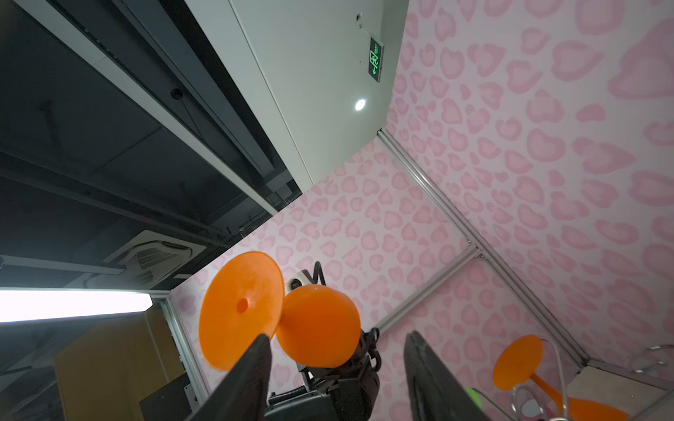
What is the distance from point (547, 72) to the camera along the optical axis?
1.327 feet

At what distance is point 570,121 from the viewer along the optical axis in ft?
1.35

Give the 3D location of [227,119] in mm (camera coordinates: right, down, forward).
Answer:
(-1084, -867, 2369)

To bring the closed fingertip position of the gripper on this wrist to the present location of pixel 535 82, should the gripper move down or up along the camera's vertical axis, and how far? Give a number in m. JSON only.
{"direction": "up", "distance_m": 0.271}

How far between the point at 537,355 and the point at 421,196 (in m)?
0.68

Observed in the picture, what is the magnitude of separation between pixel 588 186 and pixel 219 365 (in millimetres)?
639

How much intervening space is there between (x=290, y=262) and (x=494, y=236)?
2.318ft

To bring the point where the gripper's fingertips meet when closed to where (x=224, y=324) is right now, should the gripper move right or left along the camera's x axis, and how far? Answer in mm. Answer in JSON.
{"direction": "left", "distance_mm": 79}

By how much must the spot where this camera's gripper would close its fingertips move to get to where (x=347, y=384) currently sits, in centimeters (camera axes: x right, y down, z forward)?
(2.0, 20.3, 27.5)

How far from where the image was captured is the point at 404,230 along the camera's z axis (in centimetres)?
88.2

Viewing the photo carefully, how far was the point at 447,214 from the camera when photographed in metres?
0.87

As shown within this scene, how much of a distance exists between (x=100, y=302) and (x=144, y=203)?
6.956 ft

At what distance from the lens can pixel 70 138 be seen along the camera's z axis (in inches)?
78.28

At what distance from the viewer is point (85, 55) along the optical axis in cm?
110.3

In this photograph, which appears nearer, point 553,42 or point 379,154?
point 553,42

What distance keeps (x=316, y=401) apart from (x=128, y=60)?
2557 mm

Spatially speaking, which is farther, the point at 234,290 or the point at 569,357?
the point at 569,357

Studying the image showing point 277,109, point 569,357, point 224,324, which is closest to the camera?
point 224,324

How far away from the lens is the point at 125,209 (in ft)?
7.23

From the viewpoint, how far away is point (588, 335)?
0.64 meters

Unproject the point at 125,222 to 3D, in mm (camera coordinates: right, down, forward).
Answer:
(-2020, 100, 2265)

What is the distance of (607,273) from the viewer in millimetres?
501

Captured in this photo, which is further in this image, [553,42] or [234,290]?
[553,42]

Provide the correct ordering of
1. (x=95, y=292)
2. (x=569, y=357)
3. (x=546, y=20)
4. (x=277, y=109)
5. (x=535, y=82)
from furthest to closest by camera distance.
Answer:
(x=277, y=109) > (x=569, y=357) > (x=95, y=292) > (x=535, y=82) > (x=546, y=20)

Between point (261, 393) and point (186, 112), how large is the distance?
2.88 meters

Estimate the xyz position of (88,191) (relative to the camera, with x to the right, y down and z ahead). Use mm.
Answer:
(-2049, -158, 1957)

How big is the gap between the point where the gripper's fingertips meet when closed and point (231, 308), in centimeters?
11.2
